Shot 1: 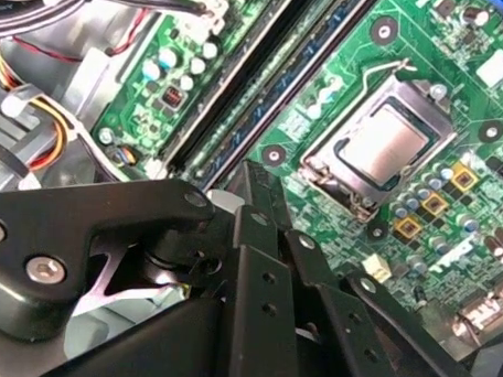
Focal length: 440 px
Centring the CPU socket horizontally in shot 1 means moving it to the left.
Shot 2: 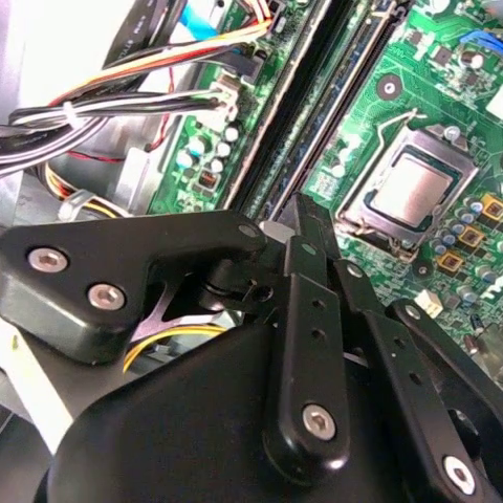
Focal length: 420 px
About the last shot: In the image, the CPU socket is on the right.
